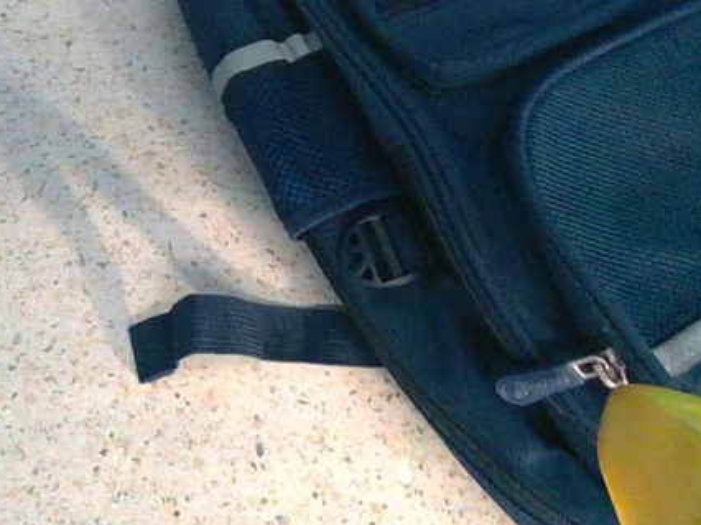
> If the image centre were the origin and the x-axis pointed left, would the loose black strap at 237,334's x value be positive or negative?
Positive
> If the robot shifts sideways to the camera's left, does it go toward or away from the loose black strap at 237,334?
Toward
